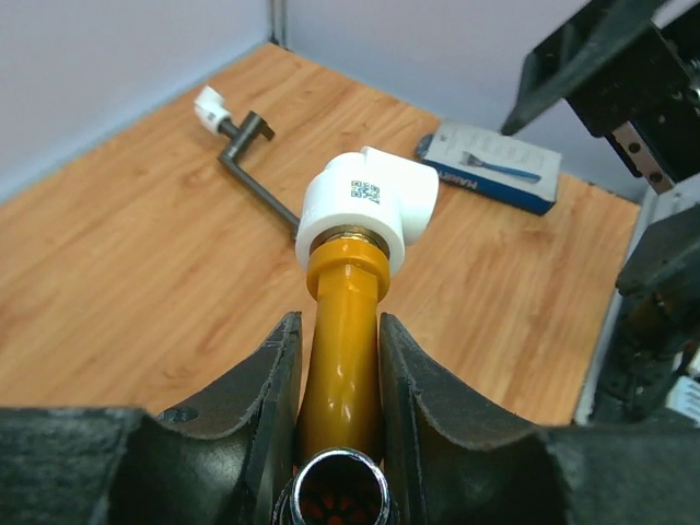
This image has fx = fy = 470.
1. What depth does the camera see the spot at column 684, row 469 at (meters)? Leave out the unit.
0.032
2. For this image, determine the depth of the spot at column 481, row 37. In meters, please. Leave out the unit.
0.747
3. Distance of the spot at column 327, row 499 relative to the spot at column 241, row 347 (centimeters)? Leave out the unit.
42.3
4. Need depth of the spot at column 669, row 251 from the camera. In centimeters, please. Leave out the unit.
20.7
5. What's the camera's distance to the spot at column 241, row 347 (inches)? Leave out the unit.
19.7
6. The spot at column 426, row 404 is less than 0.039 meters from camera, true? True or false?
False.
